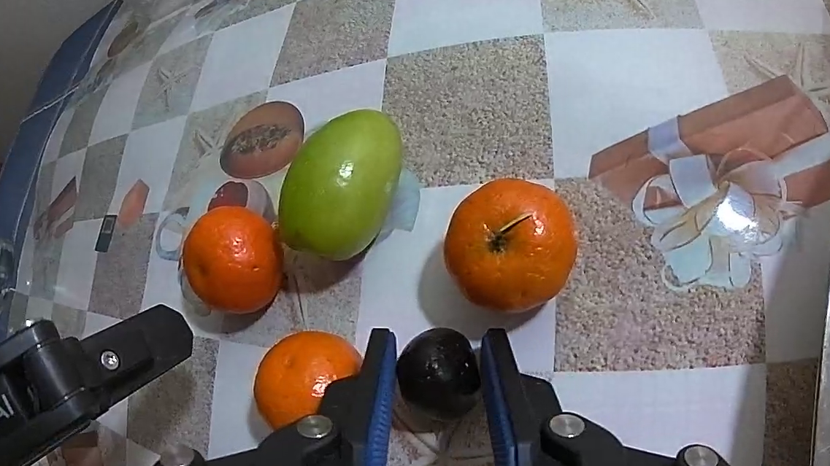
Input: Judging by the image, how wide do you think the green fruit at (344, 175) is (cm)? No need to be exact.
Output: About 4 cm.
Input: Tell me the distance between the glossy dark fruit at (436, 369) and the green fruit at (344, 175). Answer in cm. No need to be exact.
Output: About 6 cm.
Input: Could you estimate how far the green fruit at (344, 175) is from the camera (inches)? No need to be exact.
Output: About 5 in.
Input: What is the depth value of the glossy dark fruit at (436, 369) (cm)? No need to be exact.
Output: About 11 cm.
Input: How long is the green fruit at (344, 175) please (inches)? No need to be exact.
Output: About 2 in.
